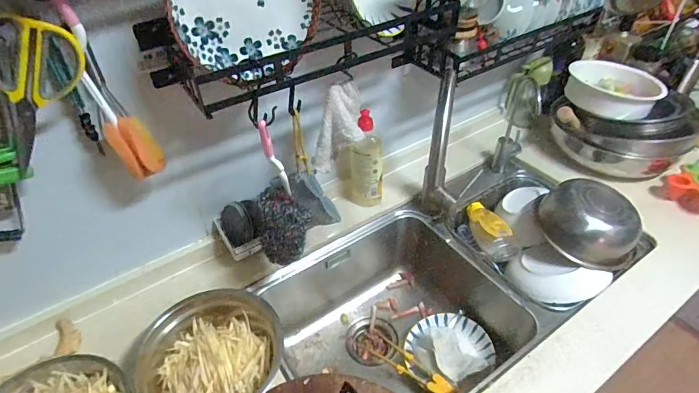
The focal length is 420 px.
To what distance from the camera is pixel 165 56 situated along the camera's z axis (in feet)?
1.896

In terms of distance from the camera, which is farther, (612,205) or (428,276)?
(428,276)

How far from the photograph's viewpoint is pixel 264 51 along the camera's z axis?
0.568m

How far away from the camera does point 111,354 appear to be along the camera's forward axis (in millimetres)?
714

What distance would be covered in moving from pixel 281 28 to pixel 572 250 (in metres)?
0.641

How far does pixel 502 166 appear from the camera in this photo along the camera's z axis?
0.990m

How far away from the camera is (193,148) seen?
0.692 m

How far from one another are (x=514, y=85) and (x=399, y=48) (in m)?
0.422

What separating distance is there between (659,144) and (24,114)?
44.18 inches

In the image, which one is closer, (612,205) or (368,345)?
(612,205)

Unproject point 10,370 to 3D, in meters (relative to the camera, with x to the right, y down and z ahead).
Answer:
(-0.517, 0.266, 0.638)

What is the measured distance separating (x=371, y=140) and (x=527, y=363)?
1.518 ft

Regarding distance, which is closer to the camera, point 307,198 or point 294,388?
point 294,388

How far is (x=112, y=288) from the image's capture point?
0.746m

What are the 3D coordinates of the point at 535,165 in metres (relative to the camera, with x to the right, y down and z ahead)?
(0.434, -0.072, 0.973)

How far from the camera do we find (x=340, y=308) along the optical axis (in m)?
0.949

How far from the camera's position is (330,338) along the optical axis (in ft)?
2.980

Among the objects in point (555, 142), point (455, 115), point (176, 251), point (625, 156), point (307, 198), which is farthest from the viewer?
point (455, 115)

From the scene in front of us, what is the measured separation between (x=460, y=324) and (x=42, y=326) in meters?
0.762

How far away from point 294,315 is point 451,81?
62.0 cm

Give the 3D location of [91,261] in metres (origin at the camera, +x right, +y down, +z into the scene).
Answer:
(-0.449, 0.113, 0.726)

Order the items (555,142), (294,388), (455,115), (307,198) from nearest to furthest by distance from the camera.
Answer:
(294,388), (307,198), (555,142), (455,115)

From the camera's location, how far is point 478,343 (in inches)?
33.29
